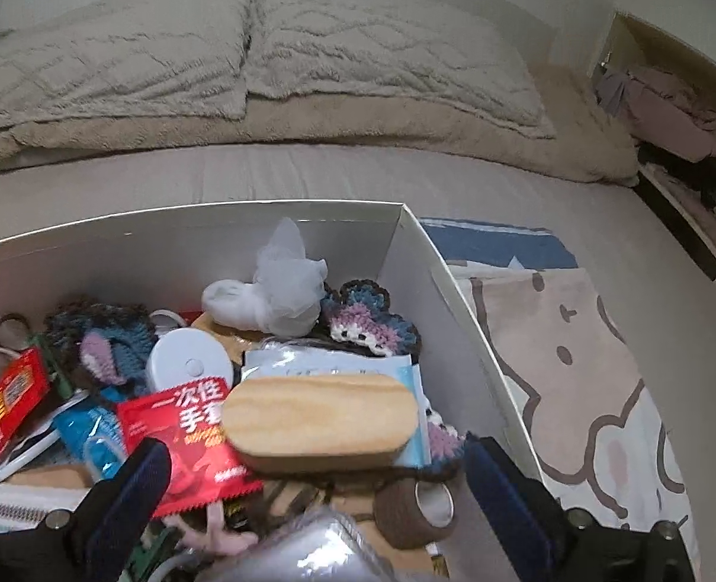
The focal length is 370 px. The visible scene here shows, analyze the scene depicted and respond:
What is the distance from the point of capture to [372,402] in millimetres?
152

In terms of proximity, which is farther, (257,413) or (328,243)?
(328,243)

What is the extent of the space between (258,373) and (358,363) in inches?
2.10

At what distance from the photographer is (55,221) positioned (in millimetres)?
319

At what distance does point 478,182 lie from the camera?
23.25 inches

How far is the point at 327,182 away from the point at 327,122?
14.8 cm

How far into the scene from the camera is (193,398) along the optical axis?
163 millimetres

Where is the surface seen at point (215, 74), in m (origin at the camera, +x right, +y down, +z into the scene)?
(-0.207, -0.347, 0.467)

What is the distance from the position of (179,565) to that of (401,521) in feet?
0.35

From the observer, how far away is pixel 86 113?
394mm

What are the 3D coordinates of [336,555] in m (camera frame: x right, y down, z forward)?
(-0.005, 0.096, 0.108)

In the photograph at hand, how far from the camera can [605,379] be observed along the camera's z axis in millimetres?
323

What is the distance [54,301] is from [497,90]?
807mm

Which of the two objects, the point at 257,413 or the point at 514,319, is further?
the point at 514,319

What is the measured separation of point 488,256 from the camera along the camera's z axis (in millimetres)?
418

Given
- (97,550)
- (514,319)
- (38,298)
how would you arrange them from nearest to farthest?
(97,550) → (38,298) → (514,319)

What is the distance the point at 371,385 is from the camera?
158mm

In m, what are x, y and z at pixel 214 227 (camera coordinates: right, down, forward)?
(-0.082, -0.039, 0.197)

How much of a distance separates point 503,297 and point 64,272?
36.4cm

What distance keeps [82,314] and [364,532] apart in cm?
21.4

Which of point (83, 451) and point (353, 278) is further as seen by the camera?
point (353, 278)

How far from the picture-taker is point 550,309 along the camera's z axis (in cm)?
35.9

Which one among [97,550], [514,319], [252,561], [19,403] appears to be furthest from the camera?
[514,319]
